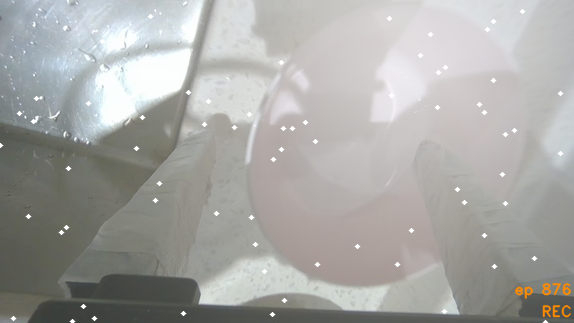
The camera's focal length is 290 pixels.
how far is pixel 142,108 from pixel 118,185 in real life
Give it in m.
0.093 m
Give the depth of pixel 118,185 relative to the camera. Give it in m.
0.334 m
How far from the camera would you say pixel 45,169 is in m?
0.319 m
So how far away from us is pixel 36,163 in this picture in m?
0.317 m
